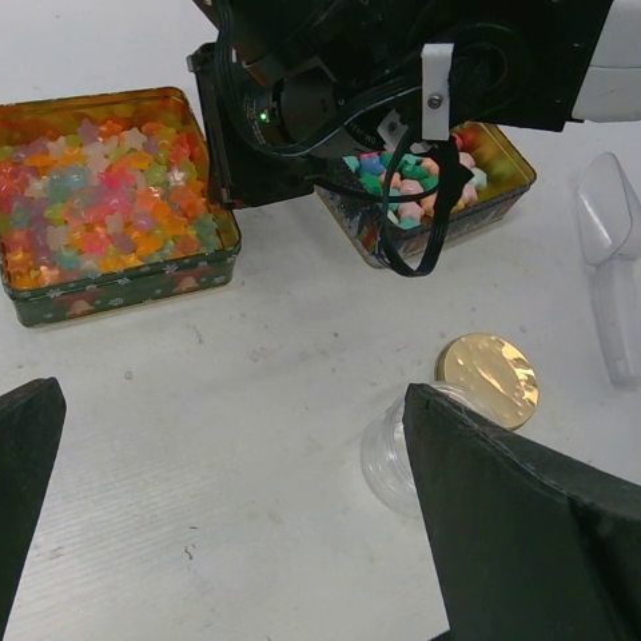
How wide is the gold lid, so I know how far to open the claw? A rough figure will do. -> 3 inches
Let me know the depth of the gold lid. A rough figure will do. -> 18 inches
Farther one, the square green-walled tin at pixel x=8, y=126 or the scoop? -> the scoop
